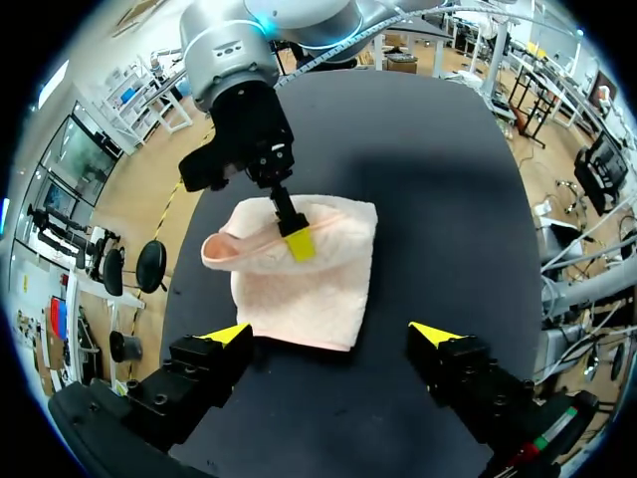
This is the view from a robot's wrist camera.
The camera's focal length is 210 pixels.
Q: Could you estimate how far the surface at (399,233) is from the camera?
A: 11.3 inches
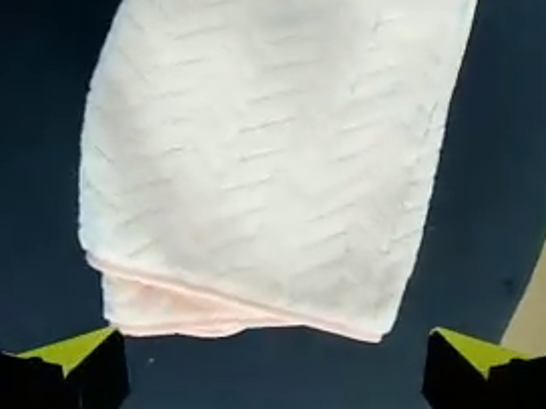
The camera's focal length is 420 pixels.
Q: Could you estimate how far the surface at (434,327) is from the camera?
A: 11.8 inches
